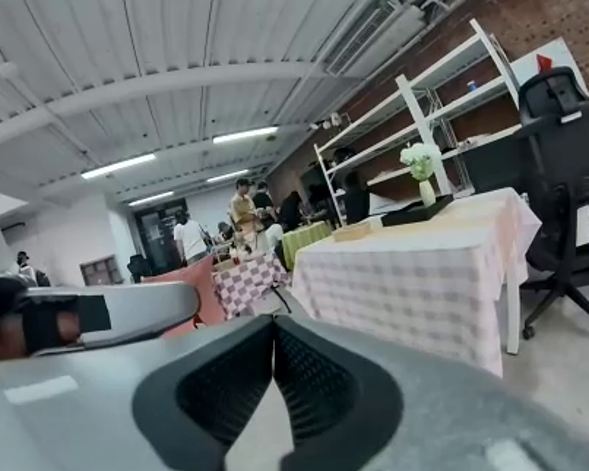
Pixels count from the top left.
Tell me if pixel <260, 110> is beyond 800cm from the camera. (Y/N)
N
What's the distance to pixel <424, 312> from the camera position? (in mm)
572mm
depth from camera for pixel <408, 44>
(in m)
2.062m
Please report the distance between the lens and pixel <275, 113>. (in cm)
386.4cm
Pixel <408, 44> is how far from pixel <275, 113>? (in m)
2.597m
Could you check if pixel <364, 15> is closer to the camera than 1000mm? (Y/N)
N
